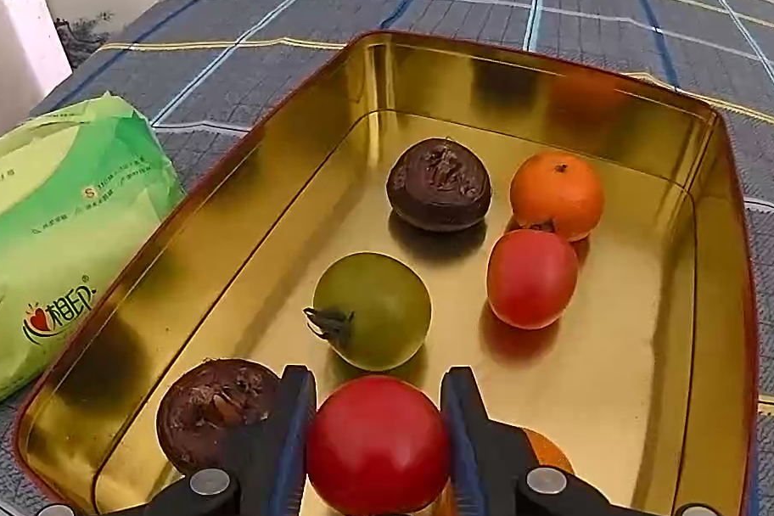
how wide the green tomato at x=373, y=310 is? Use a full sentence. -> To fit around the green tomato at x=373, y=310, the fingers should spread 3.8 cm.
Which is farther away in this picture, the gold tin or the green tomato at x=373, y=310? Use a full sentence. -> Comparing the gold tin with the green tomato at x=373, y=310, the object at greater depth is the gold tin.
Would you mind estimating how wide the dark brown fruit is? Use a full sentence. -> To fit around the dark brown fruit, the fingers should spread 4.2 cm.
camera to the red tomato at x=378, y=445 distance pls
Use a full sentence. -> The red tomato at x=378, y=445 appears at a camera distance of 9.2 cm.
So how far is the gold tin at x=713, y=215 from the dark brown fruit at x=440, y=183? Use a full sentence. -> A straight line from the gold tin to the dark brown fruit would be 11.5 cm long.
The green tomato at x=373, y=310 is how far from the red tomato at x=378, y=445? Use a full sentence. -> The distance from the red tomato at x=378, y=445 to the green tomato at x=373, y=310 is 6.3 cm.
